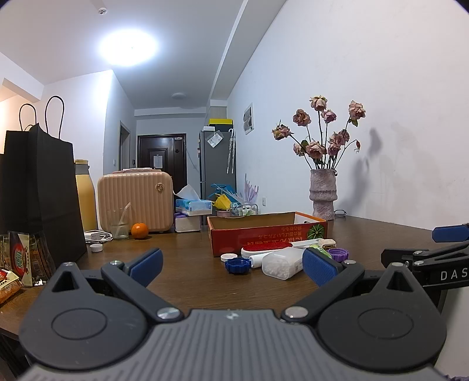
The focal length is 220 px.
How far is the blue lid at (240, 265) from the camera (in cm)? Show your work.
Real size ≈ 4.9 cm
Edges: (225, 265), (250, 265)
Apparent size = 250 − 225 = 25 px
Depth = focal length × real size ÷ apparent size = 220 × 4.9 ÷ 25 = 43.1 cm
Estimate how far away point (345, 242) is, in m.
0.576
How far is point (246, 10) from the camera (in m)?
1.510
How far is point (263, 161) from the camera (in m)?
2.281
